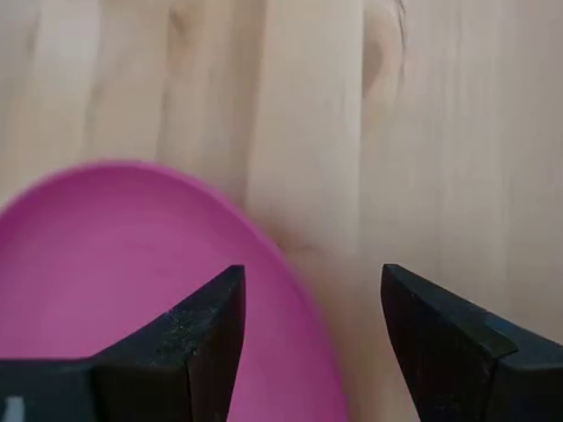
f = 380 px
Has point (401, 109) got more than 200 millimeters of space between it and the camera? Return a boolean.
Answer:
False
what is distance between point (527, 122) and point (398, 349)
A rough figure will do. Tell me briefly.
Answer:
Close to 87 millimeters.
Does the gap between the lens and point (527, 122) exceed 84 millimeters? Return a boolean.
Answer:
True
For this image, is point (474, 344) less than 100 millimeters away from the camera? Return a boolean.
Answer:
True
Let me know the depth of point (432, 349). A rough figure will do. Tell me briefly.
Answer:
It's about 78 millimeters away.
Looking at this photo, would you say point (398, 349) is nearer to the camera than point (291, 48)? Return a boolean.
Answer:
True
From where this photo was taken, how far away is point (431, 29)? A rough figure will do. Tell me briefly.
Answer:
It's about 139 millimeters away.
